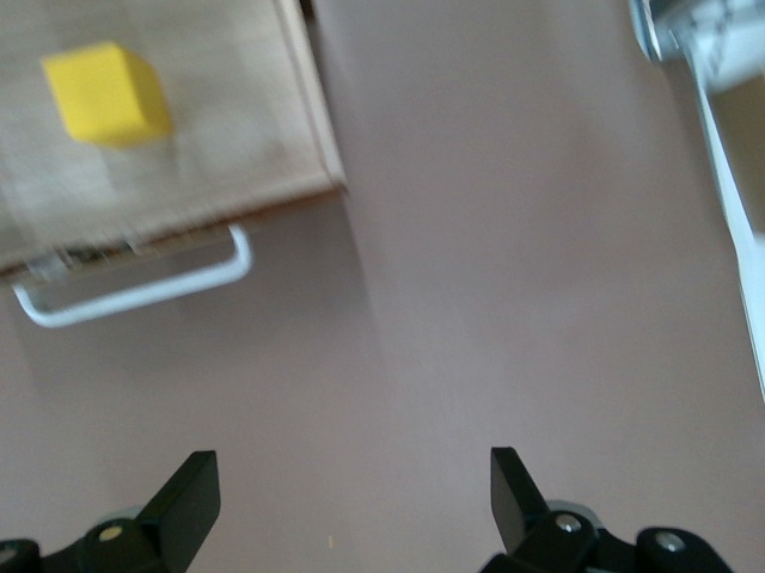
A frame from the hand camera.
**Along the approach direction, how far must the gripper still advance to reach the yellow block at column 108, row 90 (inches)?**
5.5

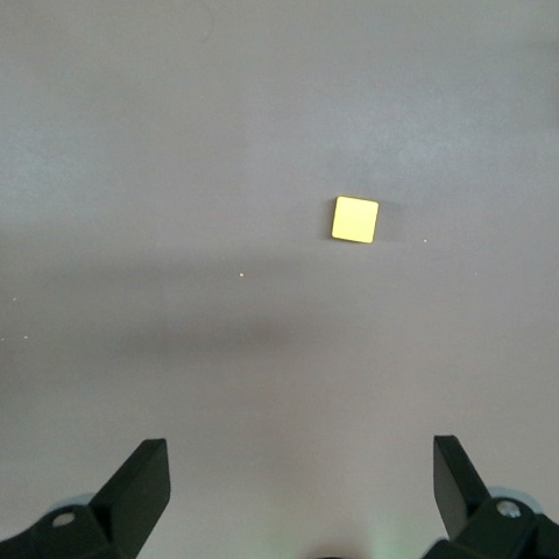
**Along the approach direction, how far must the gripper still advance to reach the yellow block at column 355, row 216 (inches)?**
15.8

